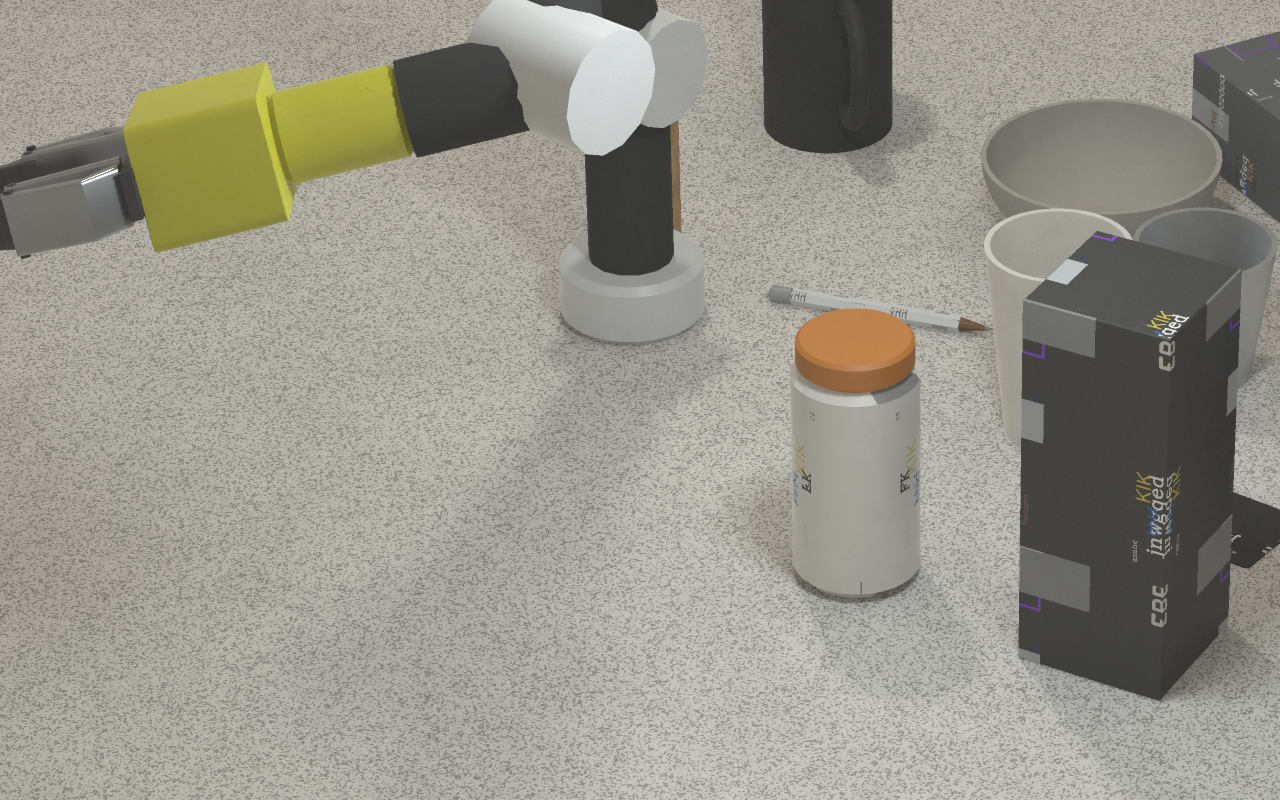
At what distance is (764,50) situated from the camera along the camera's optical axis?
9.248 ft

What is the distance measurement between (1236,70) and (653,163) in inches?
14.05

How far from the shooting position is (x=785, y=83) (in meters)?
2.808

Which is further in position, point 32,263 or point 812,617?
point 32,263

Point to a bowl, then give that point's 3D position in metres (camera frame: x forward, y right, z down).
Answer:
(1101, 160), at (2.767, 0.254, -0.132)

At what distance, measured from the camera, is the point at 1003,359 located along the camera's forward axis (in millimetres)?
2527

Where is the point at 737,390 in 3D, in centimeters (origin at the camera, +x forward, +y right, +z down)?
(260.6, 5.1, -0.5)

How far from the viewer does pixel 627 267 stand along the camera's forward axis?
263.8cm

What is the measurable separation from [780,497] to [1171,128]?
14.83 inches

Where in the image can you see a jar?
(856, 453)

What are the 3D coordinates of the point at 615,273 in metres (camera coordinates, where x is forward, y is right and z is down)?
(2.642, -0.013, -0.066)

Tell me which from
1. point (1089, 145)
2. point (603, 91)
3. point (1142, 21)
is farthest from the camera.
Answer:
point (1142, 21)

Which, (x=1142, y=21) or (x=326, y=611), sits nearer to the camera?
(x=326, y=611)

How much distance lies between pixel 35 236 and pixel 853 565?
0.459 metres

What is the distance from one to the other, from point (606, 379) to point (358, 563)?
0.208 meters

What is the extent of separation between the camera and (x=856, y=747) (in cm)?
233.2

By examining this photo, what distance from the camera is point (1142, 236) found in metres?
2.583

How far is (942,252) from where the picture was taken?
2.722 meters

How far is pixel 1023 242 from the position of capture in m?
2.541
